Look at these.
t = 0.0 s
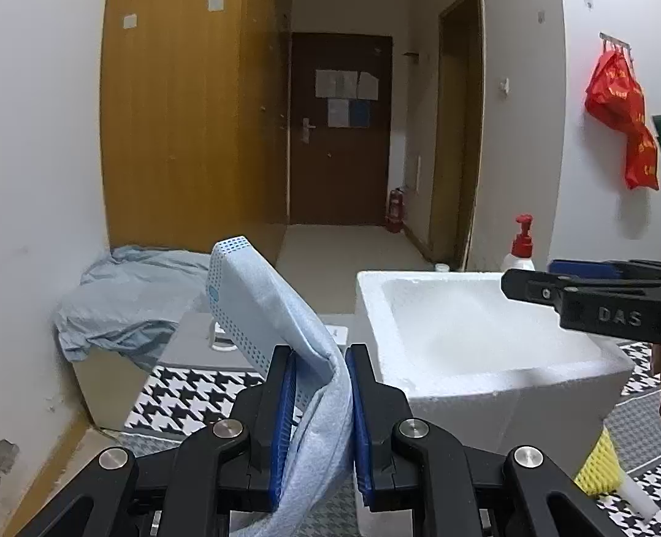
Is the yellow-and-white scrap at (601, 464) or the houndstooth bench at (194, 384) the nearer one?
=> The yellow-and-white scrap.
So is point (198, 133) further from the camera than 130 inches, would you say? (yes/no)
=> No.
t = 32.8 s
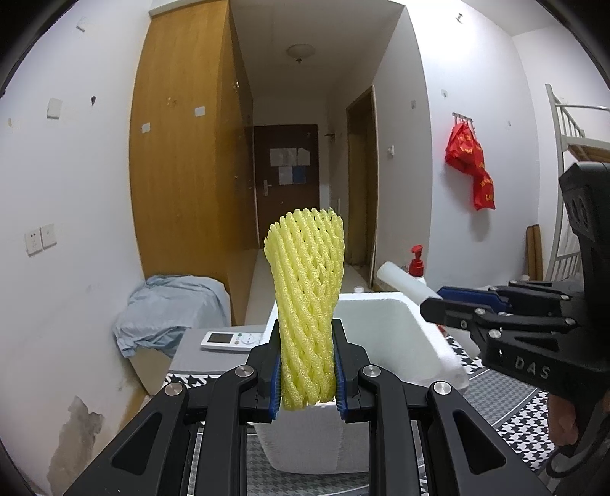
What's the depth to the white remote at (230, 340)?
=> Around 17.2 inches.
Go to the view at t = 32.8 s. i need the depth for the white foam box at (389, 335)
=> Around 11.1 inches.
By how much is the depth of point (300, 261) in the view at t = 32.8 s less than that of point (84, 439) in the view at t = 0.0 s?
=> 38.4 inches.
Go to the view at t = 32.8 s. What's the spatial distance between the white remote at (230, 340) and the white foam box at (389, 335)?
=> Around 12.1 inches.
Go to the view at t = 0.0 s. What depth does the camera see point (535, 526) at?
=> Around 1.8 inches.
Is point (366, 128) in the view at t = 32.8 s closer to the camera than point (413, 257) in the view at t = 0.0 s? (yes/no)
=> Yes.
